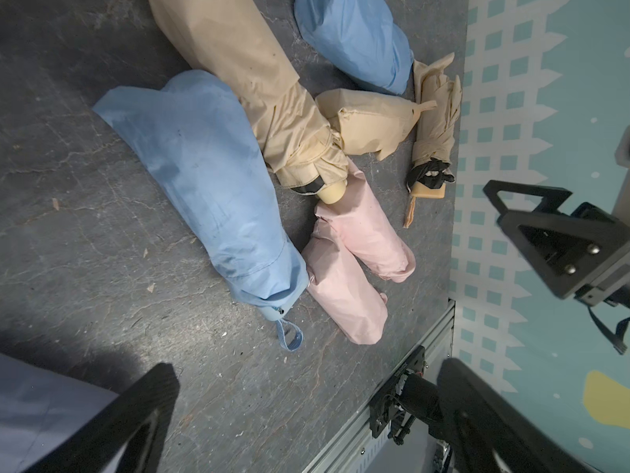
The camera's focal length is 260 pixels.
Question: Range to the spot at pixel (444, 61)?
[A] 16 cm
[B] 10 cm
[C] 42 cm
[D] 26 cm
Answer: [C] 42 cm

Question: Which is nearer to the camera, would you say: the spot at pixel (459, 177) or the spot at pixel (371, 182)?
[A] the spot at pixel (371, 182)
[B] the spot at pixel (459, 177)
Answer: [A] the spot at pixel (371, 182)

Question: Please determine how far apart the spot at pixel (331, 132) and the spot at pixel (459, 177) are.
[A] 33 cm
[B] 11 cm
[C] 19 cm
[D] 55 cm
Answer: [D] 55 cm

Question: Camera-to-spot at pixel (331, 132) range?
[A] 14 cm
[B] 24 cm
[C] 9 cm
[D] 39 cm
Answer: [B] 24 cm

